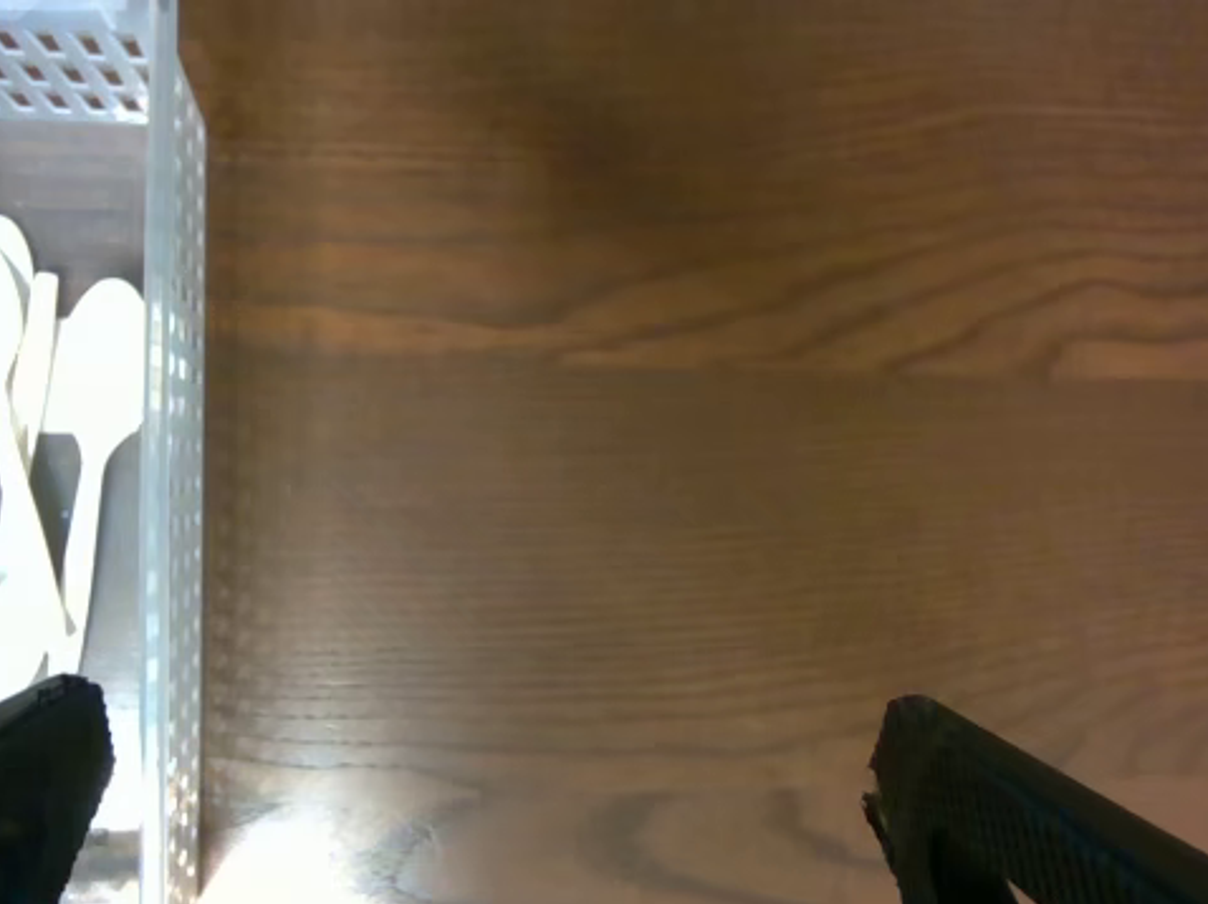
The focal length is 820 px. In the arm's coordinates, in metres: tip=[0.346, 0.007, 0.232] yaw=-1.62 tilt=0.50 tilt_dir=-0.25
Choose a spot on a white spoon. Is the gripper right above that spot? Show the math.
White spoon: pixel (97, 382)
Where the gripper would land: (423, 569)
Error right in the image: about -0.128 m
Error up in the image: about 0.074 m
Image right, in the arm's axes = (cos(yaw), sin(yaw)) = (cos(-1.62), sin(-1.62)) = (-0.049, -0.999)
Image up, in the arm's axes = (-sin(yaw), cos(yaw)) = (0.999, -0.049)
Move = error right * image right + error up * image up = -0.128 * (-0.049, -0.999) + 0.074 * (0.999, -0.049) = (0.080, 0.124) m
Target = tip + move = (0.346, 0.007) + (0.080, 0.124) = (0.426, 0.131) m
Length of the move = sqrt(0.080^2 + 0.124^2) = 0.148 m
Lined up (within 0.02 m)? 0.148 >= 0.02, so no
